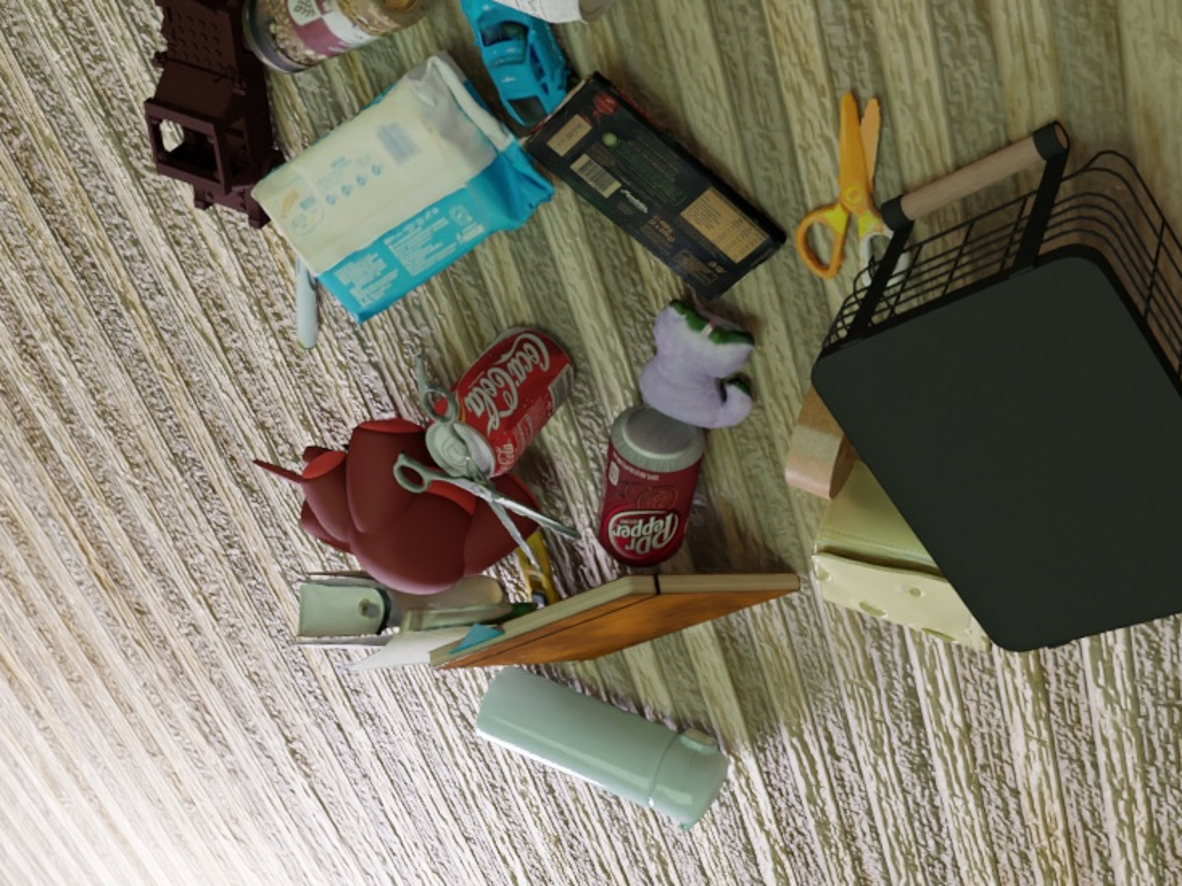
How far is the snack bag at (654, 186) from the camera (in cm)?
87.0
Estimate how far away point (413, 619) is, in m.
1.094
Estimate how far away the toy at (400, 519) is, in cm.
108.7
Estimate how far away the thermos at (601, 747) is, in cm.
121.4
